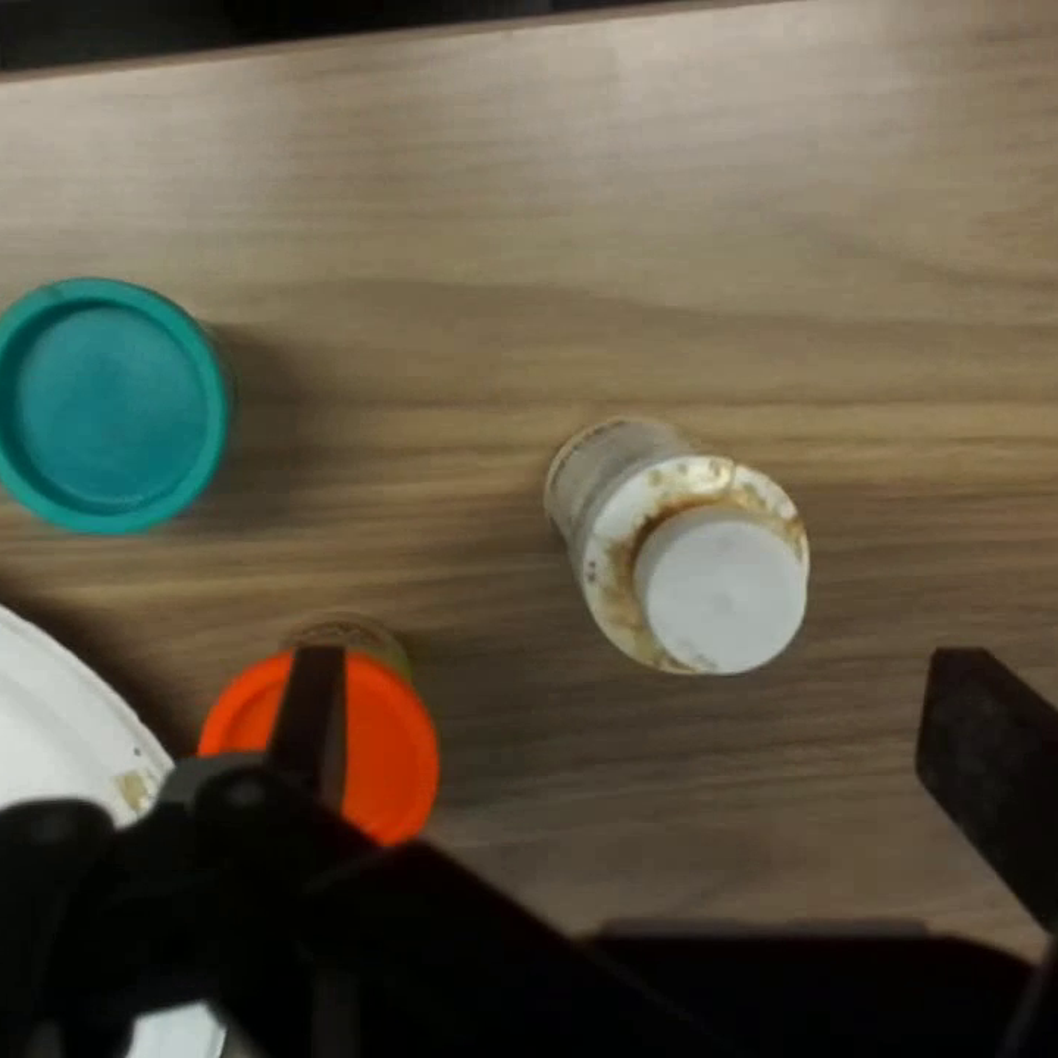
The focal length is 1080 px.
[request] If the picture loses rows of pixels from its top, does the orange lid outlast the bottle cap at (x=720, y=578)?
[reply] yes
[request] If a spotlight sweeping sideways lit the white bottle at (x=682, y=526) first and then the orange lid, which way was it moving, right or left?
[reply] left
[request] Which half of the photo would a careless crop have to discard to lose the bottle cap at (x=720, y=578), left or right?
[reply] right
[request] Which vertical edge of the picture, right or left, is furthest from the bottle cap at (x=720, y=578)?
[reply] left
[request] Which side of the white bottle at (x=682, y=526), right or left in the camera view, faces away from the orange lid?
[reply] right
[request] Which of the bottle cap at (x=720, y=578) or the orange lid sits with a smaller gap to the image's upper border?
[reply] the bottle cap
